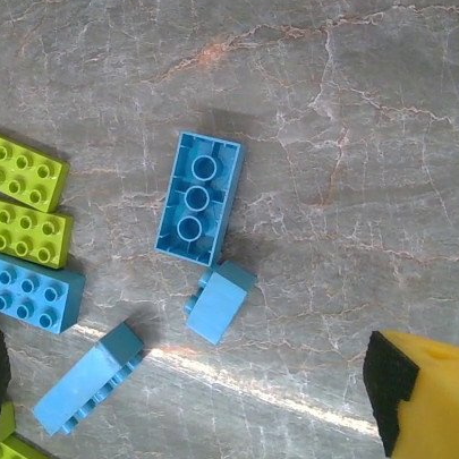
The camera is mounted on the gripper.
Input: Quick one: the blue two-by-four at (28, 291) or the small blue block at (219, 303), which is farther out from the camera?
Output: Farther: the blue two-by-four
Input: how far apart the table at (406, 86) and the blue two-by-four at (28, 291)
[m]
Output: It's about 0.233m.
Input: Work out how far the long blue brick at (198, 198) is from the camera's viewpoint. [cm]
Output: 23.3cm.
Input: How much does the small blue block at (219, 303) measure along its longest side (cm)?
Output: It comes to about 4.0cm.
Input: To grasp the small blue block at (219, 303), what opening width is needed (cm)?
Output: About 2.1cm across.
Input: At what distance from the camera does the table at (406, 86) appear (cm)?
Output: The camera is 21.6cm from the table at (406, 86).
